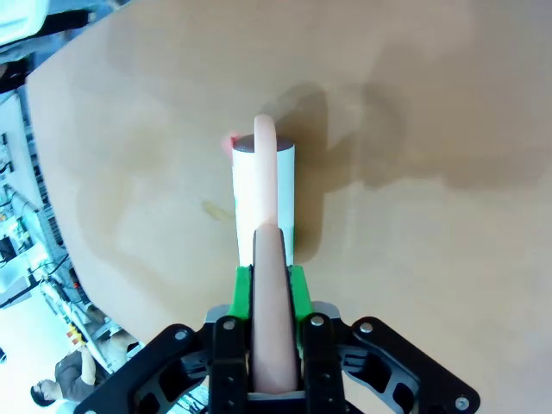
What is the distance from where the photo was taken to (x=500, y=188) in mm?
150

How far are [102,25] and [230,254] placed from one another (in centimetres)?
32.1

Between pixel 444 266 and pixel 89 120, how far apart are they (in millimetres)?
462

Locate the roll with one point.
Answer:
[245, 197]

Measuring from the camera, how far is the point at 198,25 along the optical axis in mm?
225

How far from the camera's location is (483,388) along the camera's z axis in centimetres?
19.4

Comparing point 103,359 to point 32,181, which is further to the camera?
point 103,359

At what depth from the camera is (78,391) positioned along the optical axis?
70.03 inches

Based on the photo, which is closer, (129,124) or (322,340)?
(322,340)

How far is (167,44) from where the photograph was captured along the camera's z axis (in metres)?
0.251

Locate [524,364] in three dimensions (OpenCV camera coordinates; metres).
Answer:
(0.195, 0.119, 0.167)

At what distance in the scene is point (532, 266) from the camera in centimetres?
15.0

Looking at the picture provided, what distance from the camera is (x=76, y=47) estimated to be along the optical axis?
34.2cm

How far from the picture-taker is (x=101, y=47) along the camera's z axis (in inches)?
12.08

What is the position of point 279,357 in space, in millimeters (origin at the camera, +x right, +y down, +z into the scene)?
(1, 63, 126)

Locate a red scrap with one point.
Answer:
[229,143]

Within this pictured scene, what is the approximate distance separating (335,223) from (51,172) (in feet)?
2.154

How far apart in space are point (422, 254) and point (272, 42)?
0.590 feet

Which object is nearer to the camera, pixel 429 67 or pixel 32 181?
pixel 429 67
